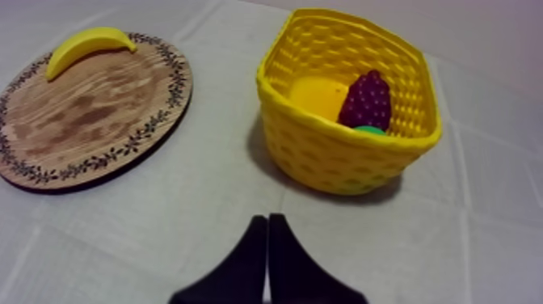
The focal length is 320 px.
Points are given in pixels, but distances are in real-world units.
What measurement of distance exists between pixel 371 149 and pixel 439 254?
0.158 meters

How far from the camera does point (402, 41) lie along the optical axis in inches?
14.75

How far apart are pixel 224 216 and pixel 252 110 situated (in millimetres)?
151

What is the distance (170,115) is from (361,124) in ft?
0.719

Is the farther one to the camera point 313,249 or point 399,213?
point 399,213

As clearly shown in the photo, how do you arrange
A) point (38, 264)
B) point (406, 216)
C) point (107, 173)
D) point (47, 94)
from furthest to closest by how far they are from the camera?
point (47, 94), point (406, 216), point (107, 173), point (38, 264)

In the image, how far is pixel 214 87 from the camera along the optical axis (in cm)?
40.6

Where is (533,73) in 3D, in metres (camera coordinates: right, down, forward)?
(0.602, -0.188, 0.550)

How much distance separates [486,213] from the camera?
13.43 inches

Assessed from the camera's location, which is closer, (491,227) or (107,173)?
(107,173)

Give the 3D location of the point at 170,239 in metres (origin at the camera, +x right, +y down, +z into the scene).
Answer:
(-0.099, 0.078, 0.265)

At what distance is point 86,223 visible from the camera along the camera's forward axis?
25.6 centimetres

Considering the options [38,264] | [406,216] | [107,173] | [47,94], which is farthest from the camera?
[47,94]

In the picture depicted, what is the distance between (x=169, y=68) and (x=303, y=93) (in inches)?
7.46

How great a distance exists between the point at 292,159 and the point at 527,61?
0.646 m

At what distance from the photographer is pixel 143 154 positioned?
0.319 metres

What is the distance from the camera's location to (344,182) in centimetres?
29.7

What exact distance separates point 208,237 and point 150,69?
10.35 inches

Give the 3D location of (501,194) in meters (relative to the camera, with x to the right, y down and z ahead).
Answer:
(0.317, 0.059, 0.367)

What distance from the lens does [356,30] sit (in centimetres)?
39.1

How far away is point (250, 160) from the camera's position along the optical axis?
0.338m

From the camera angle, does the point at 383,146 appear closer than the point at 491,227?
Yes

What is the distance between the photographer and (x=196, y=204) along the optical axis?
0.962ft
